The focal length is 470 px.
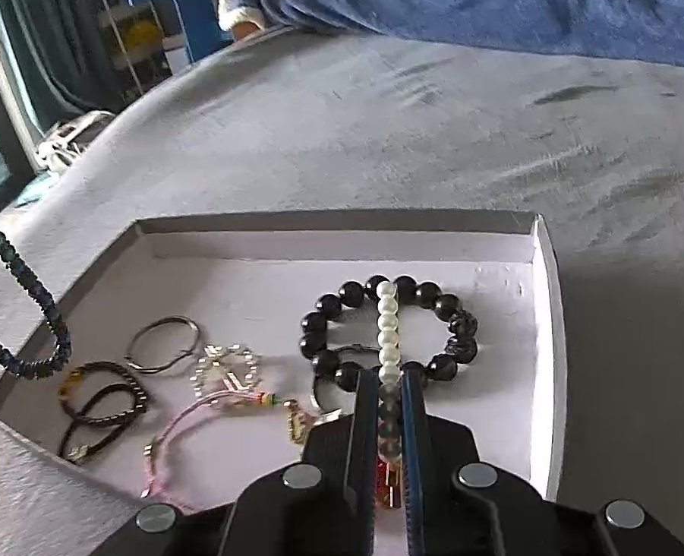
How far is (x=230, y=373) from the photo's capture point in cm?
24.2

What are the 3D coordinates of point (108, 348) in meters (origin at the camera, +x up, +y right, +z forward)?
(-0.047, -0.157, 0.283)

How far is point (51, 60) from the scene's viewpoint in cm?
153.9

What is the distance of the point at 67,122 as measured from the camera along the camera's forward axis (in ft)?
5.364

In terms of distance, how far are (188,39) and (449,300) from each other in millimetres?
1902

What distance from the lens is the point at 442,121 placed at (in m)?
0.445

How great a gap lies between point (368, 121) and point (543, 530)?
0.464m

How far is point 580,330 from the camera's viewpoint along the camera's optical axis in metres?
0.219

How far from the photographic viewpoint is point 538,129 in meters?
0.399

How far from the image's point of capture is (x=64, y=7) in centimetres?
151.1

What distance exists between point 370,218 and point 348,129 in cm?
22.9

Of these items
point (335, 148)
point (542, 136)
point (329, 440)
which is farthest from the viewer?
point (335, 148)

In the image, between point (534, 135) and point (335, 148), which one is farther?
point (335, 148)

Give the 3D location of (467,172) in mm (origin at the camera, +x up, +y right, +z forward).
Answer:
(87, 101, 364)

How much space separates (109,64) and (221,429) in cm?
217.1

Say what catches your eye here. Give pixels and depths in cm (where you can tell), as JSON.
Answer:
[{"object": "pink cord bracelet", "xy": [197, 432]}, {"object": "black bead bracelet", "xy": [459, 341]}, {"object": "white pearl strand", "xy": [389, 318]}, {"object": "shallow white tray", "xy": [330, 225], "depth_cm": 28.7}]

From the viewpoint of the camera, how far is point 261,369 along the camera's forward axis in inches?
9.64

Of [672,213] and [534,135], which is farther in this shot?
[534,135]
